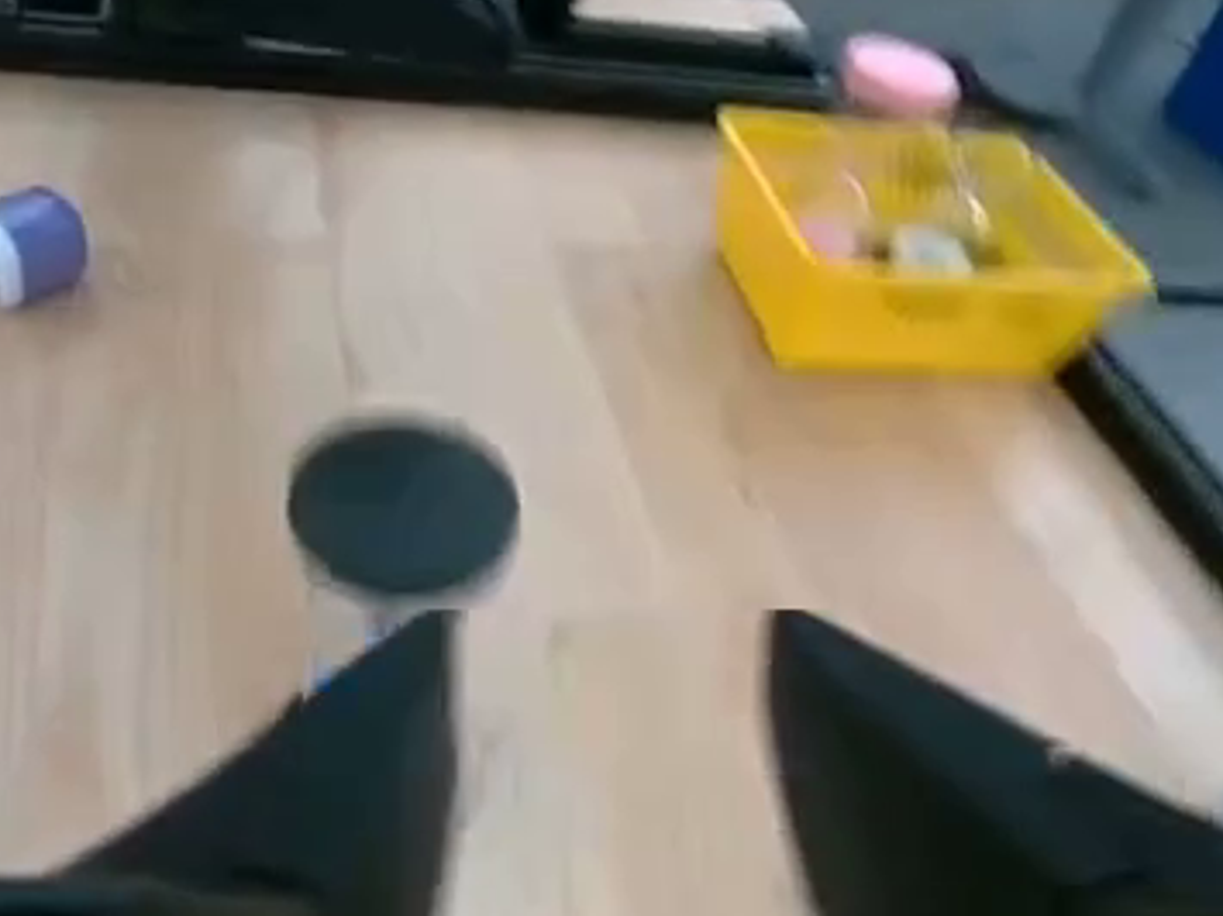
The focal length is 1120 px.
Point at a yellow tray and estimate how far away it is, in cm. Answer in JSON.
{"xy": [852, 315], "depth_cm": 41.8}
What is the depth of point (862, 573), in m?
0.371
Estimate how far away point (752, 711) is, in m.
0.322
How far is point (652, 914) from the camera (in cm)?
27.4
